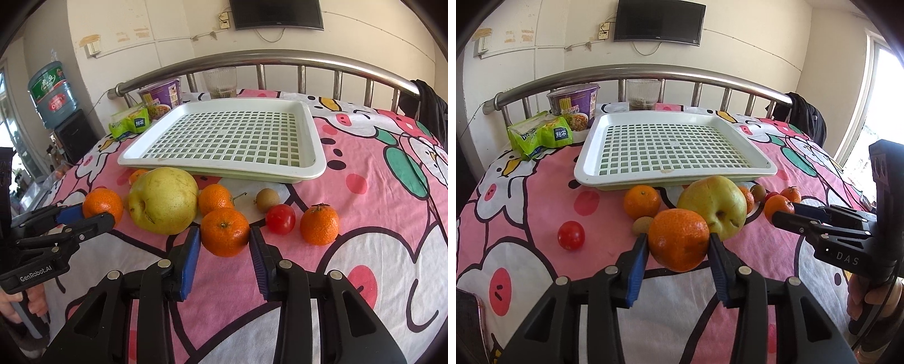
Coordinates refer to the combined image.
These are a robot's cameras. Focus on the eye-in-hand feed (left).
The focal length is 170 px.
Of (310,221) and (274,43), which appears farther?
(274,43)

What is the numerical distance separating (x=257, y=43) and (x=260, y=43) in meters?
0.034

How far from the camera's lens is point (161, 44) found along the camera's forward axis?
949 millimetres

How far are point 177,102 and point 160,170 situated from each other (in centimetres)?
35.2

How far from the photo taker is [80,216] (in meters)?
0.142

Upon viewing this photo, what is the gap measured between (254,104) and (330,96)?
1.402 metres

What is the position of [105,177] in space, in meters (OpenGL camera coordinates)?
(-0.235, 0.020, -0.287)

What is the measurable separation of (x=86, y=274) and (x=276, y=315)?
0.221 metres

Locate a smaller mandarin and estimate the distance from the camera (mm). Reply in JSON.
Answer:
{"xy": [225, 232], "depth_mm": 112}

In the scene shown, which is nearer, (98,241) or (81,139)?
(98,241)

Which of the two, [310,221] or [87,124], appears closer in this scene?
[310,221]

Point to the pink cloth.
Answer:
(378, 238)

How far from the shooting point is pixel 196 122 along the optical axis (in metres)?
0.350

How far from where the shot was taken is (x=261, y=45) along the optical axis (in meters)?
1.106

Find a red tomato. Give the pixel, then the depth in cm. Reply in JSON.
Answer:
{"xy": [280, 219], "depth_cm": 14.6}

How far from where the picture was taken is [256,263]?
0.310 ft

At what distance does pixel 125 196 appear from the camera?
0.235 metres

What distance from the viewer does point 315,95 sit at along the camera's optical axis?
125.1cm

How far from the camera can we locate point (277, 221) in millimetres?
147

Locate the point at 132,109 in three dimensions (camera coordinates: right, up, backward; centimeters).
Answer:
(-27.2, 23.5, -43.0)
